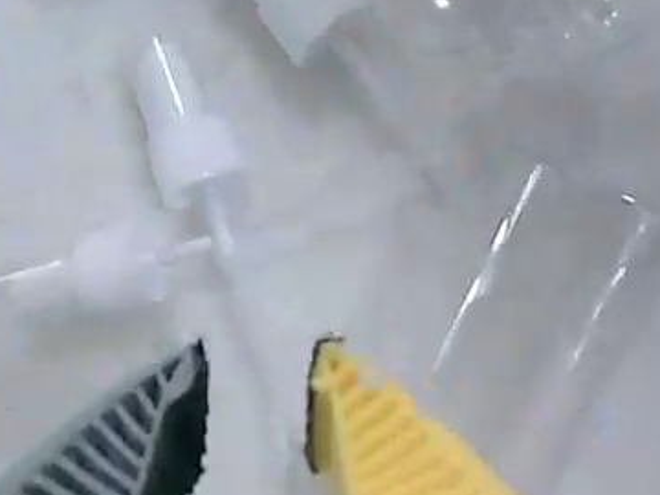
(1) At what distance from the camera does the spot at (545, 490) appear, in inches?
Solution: 8.1 inches or so.
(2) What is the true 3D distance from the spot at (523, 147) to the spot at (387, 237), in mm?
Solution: Estimated: 40 millimeters.
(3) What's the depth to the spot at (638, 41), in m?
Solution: Approximately 0.203 meters.
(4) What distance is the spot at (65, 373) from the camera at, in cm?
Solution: The spot at (65, 373) sits about 23.6 centimeters away.
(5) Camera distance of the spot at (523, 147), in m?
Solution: I'd estimate 0.208 meters.
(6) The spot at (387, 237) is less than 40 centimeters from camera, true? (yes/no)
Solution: Yes.
